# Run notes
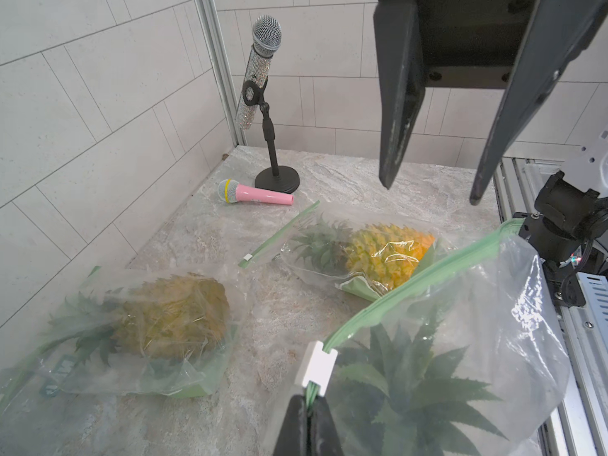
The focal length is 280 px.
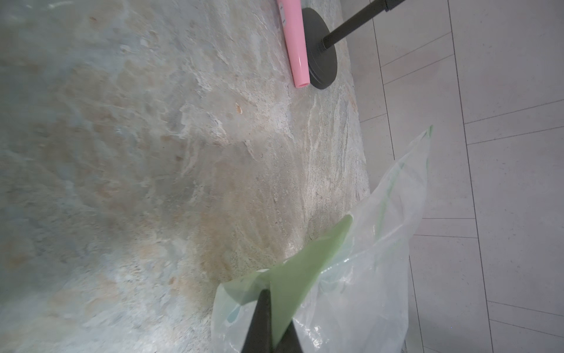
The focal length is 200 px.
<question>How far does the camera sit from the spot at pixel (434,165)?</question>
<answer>416 millimeters</answer>
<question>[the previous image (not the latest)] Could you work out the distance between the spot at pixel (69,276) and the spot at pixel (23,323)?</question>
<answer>85 millimeters</answer>
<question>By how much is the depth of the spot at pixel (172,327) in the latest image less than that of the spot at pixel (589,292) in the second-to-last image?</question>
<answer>260 millimeters</answer>
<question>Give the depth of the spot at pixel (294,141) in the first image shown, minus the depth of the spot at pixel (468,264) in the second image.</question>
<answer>450 millimeters</answer>
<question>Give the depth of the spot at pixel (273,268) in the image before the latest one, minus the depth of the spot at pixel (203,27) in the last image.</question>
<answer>319 millimeters</answer>
